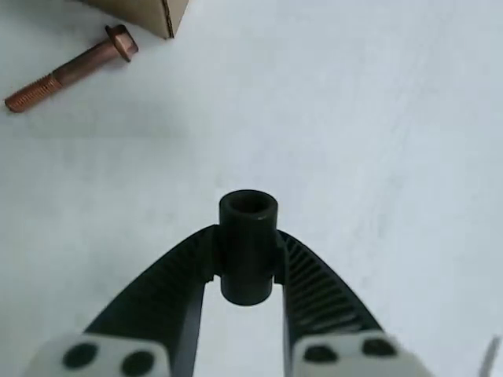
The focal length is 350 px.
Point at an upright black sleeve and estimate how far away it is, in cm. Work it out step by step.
Pixel: (247, 244)
Opposite edges: (249, 306), (251, 190)
Size in pixels = sqrt((251 - 249)^2 + (306 - 190)^2) = 116 px
Actual size ≈ 4.3 cm
Depth = focal length * actual size / size in pixels = 350 * 4.3 / 116 = 13.0 cm
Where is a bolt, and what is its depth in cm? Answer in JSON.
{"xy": [71, 68], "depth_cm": 19.2}
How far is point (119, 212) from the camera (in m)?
0.204
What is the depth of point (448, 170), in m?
0.234
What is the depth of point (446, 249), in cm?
23.3
